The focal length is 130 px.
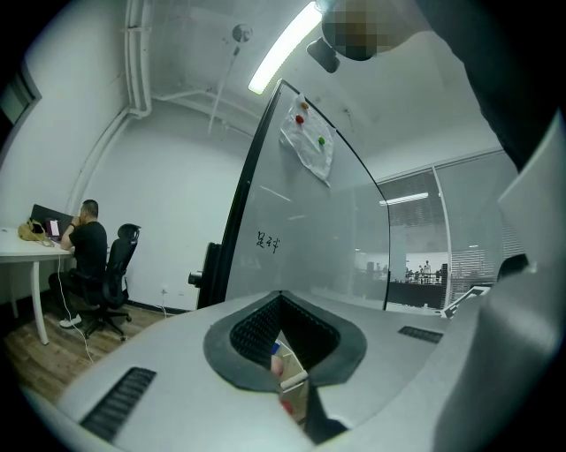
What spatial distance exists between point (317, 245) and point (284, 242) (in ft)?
0.337

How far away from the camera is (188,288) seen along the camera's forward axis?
1587 mm

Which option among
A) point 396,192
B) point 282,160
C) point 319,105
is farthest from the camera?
point 319,105

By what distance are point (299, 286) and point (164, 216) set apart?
2.099 m

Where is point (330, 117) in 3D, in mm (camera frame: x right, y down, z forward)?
(920, -2057, 2035)

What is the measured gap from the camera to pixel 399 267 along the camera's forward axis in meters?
1.473

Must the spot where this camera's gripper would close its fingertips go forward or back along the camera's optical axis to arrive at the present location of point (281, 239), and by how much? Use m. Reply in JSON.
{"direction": "forward", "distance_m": 0.145}

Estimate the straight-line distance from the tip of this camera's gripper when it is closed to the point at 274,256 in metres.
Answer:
0.134

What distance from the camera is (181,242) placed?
64.05 inches

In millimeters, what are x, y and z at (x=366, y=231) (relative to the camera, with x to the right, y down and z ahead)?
(391, 27, 554)

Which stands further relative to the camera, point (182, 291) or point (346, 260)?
point (182, 291)

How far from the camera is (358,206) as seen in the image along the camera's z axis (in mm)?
519

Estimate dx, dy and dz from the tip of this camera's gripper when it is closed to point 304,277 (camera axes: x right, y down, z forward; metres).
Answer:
(0.043, 0.063, 0.174)

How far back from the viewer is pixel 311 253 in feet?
1.001

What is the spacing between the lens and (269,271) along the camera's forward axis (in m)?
0.232

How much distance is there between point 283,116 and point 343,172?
295 millimetres

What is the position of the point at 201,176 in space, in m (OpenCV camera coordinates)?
(-1.295, -0.804, 1.882)

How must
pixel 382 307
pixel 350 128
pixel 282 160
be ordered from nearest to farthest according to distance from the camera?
pixel 282 160, pixel 382 307, pixel 350 128

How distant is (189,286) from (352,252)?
6.914ft

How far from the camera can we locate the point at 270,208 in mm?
246

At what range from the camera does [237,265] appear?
19.9 cm

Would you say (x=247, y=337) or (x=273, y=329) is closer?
(x=247, y=337)

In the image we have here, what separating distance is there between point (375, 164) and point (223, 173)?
2645 mm

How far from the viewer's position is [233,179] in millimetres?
2208

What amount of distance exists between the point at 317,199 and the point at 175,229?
202.8cm

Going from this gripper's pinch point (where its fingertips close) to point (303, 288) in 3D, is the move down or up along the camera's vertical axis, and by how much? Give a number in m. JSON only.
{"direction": "down", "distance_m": 0.087}

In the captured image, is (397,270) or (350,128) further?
(350,128)
